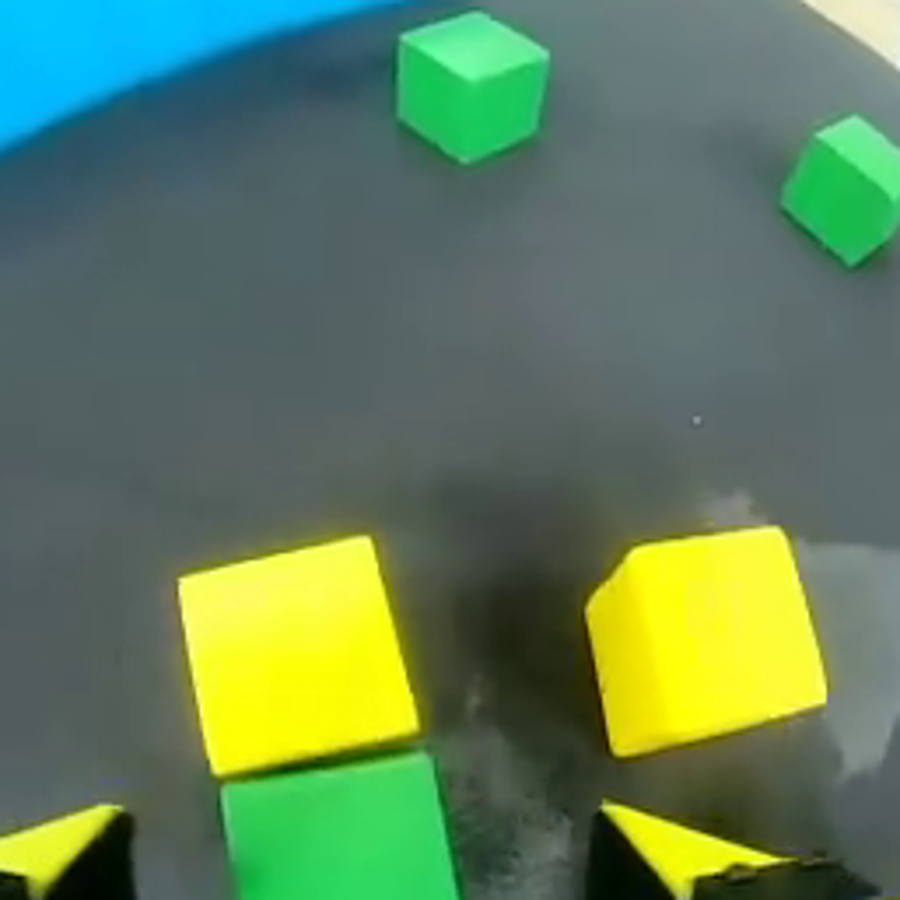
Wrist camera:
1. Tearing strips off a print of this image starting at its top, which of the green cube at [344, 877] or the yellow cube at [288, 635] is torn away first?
the yellow cube
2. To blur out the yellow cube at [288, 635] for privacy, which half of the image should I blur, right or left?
left
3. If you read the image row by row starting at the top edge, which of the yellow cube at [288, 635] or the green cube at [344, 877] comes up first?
the yellow cube
